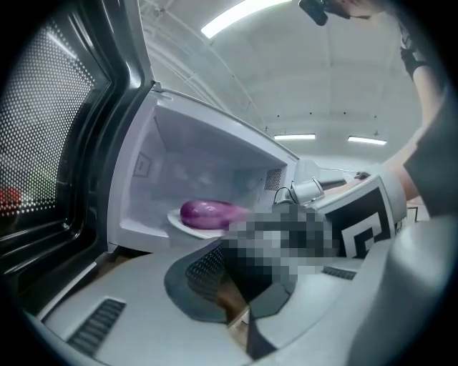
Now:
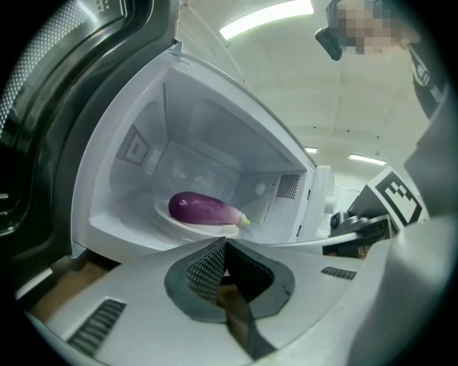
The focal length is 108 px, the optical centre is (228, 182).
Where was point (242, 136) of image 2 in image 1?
[226, 144]
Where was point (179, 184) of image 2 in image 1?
[182, 187]
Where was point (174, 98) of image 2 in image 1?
[165, 124]
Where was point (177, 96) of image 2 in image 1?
[167, 122]
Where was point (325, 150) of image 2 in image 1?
[324, 134]
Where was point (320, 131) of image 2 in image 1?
[317, 115]
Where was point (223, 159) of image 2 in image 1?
[217, 160]
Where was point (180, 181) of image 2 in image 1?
[182, 184]
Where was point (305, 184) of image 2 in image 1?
[286, 177]
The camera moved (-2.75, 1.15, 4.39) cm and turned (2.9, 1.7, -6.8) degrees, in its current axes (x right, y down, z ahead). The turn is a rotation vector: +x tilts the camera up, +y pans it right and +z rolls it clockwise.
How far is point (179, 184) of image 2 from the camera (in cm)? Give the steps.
Match in image 1: (182, 187)
Lens distortion: small
Corrected for the turn = (182, 187) rotated by (-2.9, -1.7, 6.8) degrees = (177, 187)
Parallax in y = 187 - 184 = 3 px, too small to triangulate
Depth by eye ≈ 32.6 cm
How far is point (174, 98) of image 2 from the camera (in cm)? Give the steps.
Match in image 1: (165, 124)
Lens distortion: too large to triangulate
Depth by eye ≈ 12.0 cm
